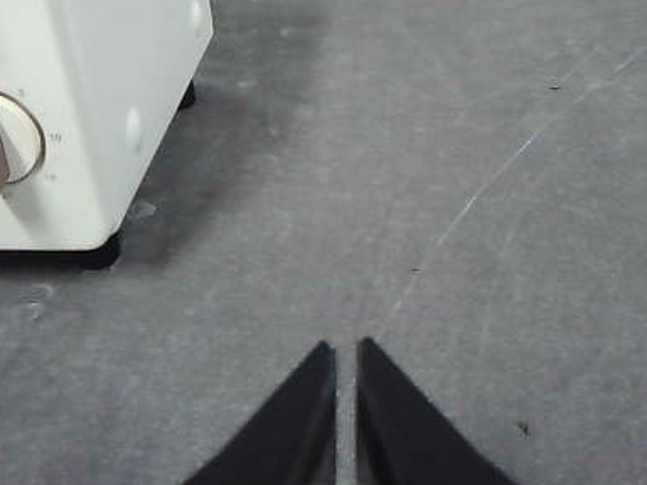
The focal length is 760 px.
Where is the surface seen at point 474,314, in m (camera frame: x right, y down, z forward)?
(0.059, 0.028, 0.298)

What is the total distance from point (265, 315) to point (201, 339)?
2.6 centimetres

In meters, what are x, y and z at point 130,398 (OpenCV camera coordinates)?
(-0.067, 0.054, 0.273)

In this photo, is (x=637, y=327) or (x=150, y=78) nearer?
(x=637, y=327)

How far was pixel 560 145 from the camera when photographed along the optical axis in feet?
1.289

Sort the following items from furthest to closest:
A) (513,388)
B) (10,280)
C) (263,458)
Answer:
1. (10,280)
2. (513,388)
3. (263,458)

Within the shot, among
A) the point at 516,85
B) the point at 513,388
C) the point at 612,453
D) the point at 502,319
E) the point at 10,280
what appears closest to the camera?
the point at 612,453

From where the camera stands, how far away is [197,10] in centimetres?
40.8

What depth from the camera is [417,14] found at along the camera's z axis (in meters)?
0.545

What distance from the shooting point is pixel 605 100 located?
0.430 metres

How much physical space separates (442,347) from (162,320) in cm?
10.9

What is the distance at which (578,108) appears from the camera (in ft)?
1.390

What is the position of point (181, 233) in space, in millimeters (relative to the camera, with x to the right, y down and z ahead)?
(-65, -4, 347)

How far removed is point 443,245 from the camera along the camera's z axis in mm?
332

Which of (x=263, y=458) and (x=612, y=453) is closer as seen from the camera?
(x=263, y=458)

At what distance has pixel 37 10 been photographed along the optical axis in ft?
0.773

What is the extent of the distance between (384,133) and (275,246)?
0.363 feet

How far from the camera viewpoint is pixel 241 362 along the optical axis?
0.284 metres

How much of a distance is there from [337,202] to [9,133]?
15.3 cm

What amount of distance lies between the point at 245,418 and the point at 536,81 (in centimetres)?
28.9

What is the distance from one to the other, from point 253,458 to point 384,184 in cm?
29.3

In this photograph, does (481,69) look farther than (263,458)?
Yes

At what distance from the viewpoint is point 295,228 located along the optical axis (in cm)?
34.7
